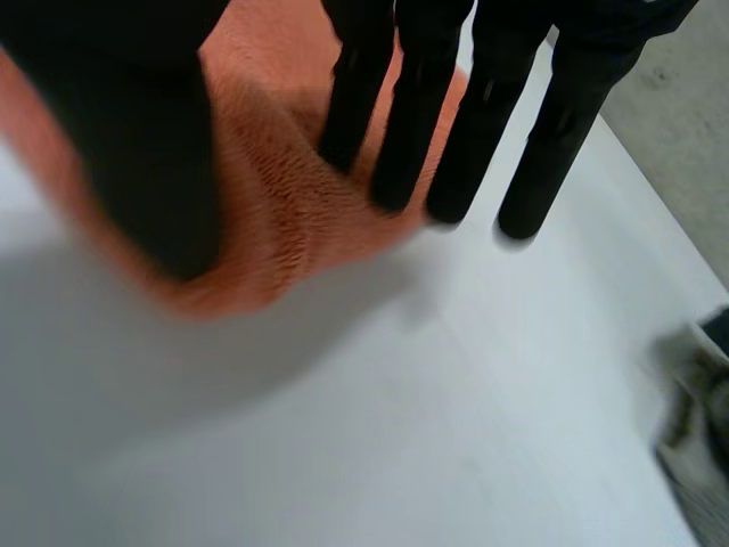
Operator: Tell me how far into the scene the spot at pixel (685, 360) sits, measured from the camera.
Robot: 13.7 inches
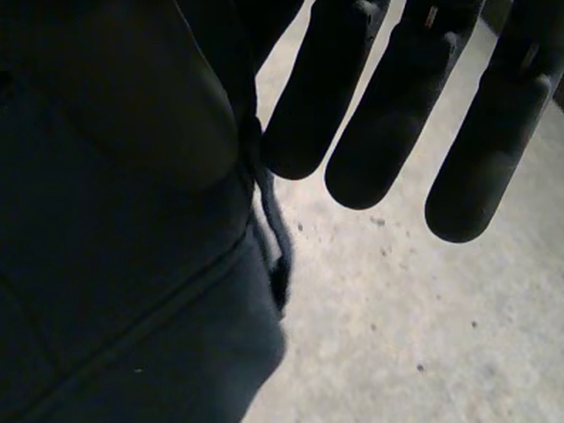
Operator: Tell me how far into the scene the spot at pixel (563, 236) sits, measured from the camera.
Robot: 40.7 inches
